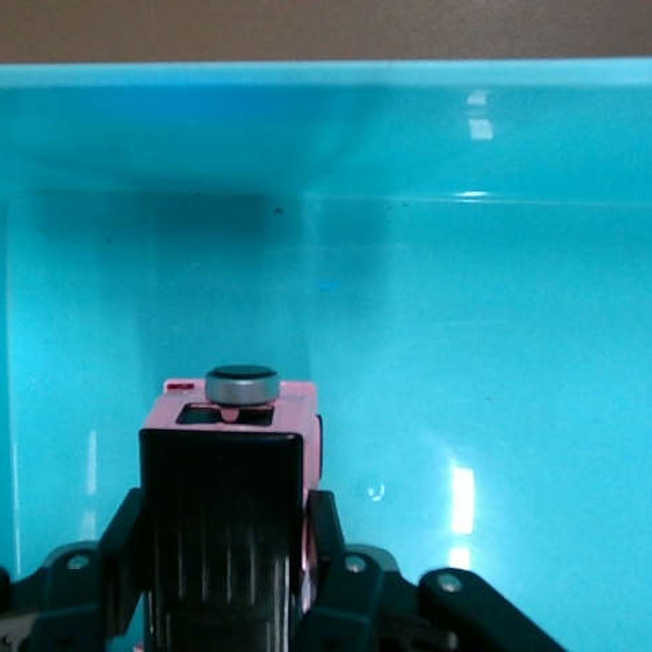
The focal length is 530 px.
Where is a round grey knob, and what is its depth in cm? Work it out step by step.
Pixel: (242, 386)
Endpoints: (205, 385), (279, 385)
Size in pixels = 279 - 205 = 74 px
Physical size ≈ 2.0 cm
Distance = focal length × physical size / size in pixels = 530 × 2.0 / 74 = 14.3 cm
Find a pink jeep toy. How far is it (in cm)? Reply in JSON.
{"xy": [238, 414], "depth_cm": 14.1}
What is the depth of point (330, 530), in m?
0.13
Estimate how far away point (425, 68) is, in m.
0.10
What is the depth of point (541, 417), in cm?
18.8
